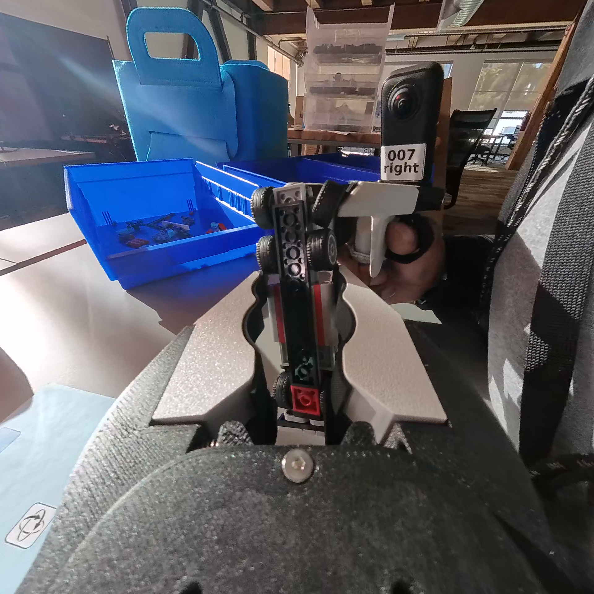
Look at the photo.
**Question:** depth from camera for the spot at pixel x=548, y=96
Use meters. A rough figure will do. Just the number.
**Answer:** 4.15

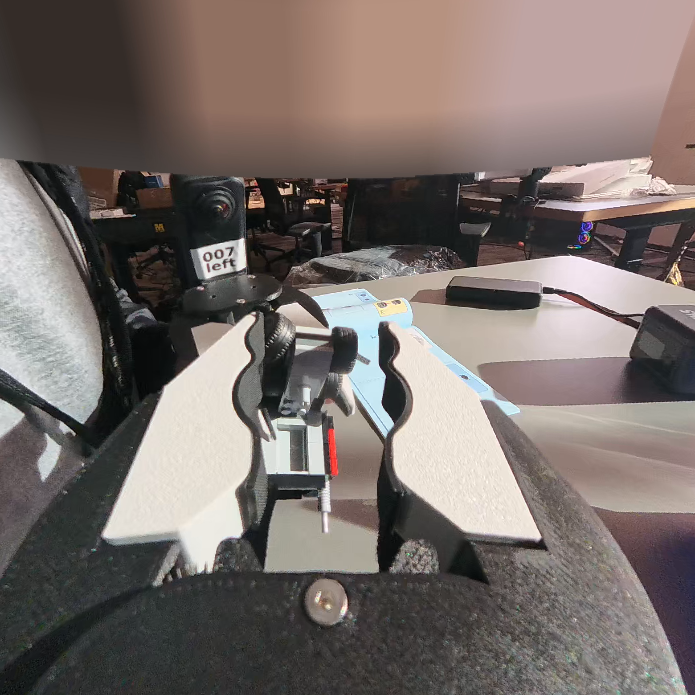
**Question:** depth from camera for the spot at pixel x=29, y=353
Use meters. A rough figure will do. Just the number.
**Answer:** 0.16

